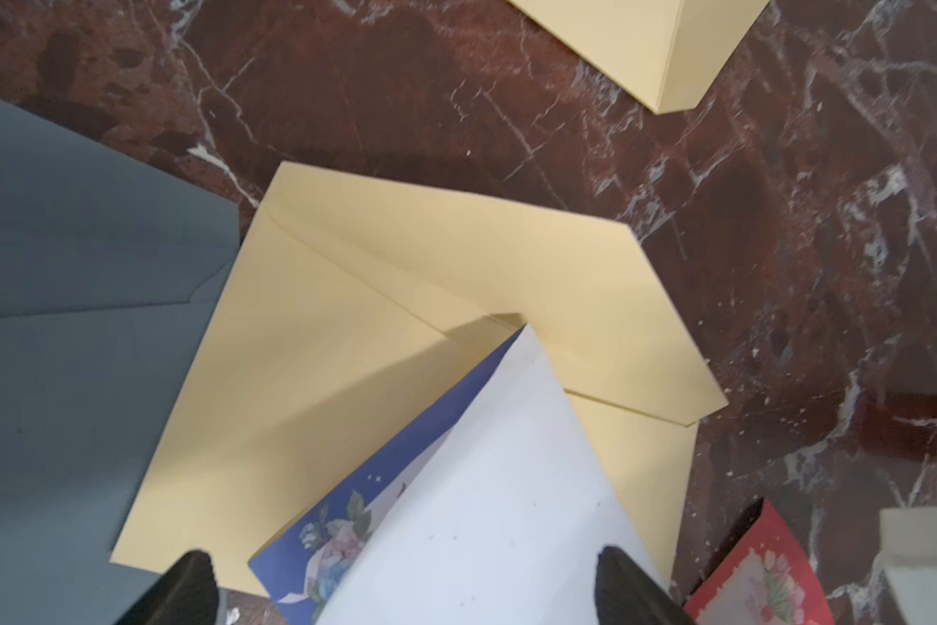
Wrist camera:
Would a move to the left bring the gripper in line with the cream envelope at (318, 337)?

Yes

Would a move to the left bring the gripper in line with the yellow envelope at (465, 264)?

No

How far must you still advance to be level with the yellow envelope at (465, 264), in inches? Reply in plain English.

Ignoring sideways offset, the yellow envelope at (465, 264) is ahead of the fingertips along the gripper's axis by 4.2 in.

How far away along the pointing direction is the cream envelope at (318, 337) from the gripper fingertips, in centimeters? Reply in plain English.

For the fingertips to be even with the cream envelope at (318, 337), the arm must advance 8.1 cm.

